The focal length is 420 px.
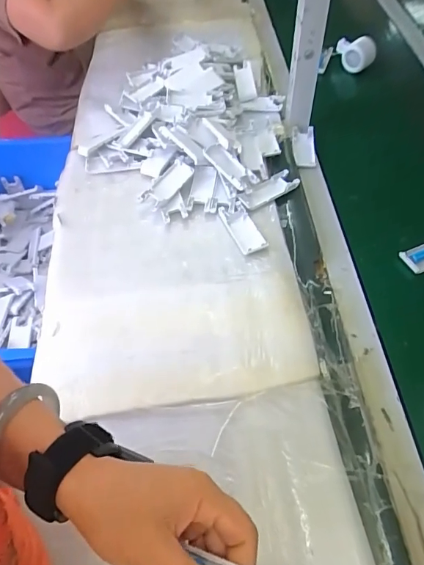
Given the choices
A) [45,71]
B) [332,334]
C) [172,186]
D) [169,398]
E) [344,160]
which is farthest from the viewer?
[344,160]

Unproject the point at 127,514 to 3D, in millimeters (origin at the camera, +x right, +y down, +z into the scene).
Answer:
(-49, 134, 241)

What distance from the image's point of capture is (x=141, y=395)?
1.644 feet

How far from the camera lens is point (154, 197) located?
0.681 meters

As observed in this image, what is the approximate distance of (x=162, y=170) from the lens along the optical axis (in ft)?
2.386

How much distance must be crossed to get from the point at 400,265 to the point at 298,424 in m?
0.297

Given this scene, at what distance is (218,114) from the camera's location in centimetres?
81.0

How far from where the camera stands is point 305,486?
446 mm

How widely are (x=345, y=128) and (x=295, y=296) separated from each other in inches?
28.27

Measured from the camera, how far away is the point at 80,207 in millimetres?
699

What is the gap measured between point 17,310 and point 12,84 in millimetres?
598

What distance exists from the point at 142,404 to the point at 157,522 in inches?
10.30

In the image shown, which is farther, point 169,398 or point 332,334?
point 332,334

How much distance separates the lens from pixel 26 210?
101.5 cm

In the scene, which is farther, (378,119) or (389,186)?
(389,186)

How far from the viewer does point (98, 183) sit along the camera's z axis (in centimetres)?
74.0

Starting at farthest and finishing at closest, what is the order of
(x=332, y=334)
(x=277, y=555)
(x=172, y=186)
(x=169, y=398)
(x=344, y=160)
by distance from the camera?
(x=344, y=160), (x=172, y=186), (x=332, y=334), (x=169, y=398), (x=277, y=555)

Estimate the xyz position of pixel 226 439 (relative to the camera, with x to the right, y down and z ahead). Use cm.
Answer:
(1.6, 17.9, 47.6)

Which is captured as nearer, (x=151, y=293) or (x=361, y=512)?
(x=361, y=512)

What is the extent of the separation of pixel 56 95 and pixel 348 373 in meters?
0.984

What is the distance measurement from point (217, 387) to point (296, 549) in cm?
18.1

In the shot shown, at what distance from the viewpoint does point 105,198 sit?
71.2 cm

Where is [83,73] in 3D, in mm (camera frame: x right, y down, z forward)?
(-324, -528, 1052)
